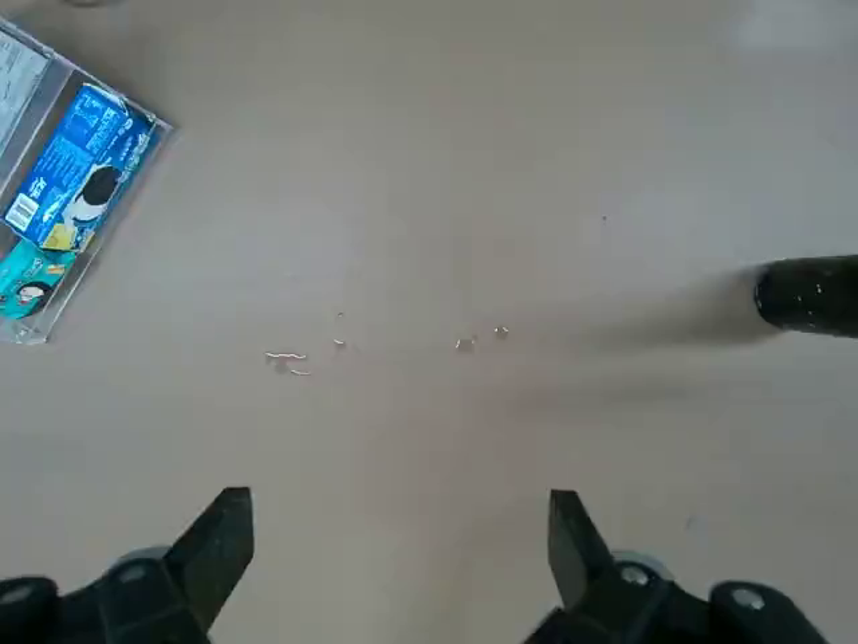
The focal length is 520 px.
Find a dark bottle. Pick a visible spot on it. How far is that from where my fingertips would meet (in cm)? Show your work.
Where the fingertips would meet: at (403, 498), depth ≈ 15.6 cm
Dark bottle: at (809, 295), depth ≈ 54.0 cm
Forward = object depth − fingertip depth = 54.0 − 15.6 = 38.4 cm
Right of the fingertips ≈ 40.4 cm
Down from the fingertips ≈ -8.6 cm
Total distance = √(forward² + right² + down²) = √(38.4² + 40.4² + (-8.6)²) = 56.4 cm
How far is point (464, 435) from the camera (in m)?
0.648
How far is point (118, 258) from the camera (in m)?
0.629
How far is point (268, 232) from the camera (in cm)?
62.7
